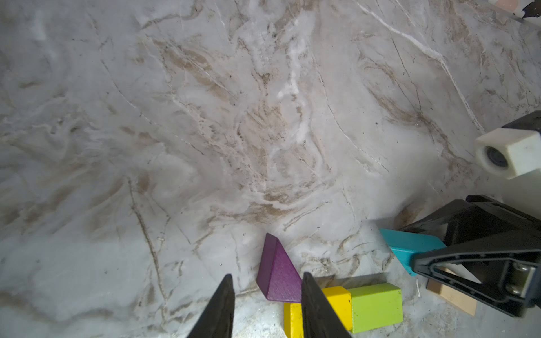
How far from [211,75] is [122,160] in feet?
0.322

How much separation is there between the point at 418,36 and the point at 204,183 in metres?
0.330

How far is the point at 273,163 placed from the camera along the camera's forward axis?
0.589 ft

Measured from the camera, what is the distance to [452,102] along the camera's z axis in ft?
0.867

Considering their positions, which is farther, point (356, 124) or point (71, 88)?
point (356, 124)

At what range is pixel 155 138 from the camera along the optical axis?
153mm

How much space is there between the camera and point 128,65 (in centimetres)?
15.3

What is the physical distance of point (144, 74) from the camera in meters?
0.156

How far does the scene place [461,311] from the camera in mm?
214

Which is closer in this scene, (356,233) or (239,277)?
(239,277)

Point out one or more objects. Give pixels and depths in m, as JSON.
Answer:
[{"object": "purple wedge", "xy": [278, 269], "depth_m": 0.141}]

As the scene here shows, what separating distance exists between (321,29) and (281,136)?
0.424 ft

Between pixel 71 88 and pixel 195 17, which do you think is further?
pixel 195 17

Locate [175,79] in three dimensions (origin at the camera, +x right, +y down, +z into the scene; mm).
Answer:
(-79, -76, 162)

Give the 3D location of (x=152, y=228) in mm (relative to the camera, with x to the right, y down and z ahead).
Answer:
(-89, 39, 146)

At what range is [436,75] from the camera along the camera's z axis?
260mm

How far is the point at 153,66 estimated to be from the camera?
159 mm

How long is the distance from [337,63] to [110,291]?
283mm
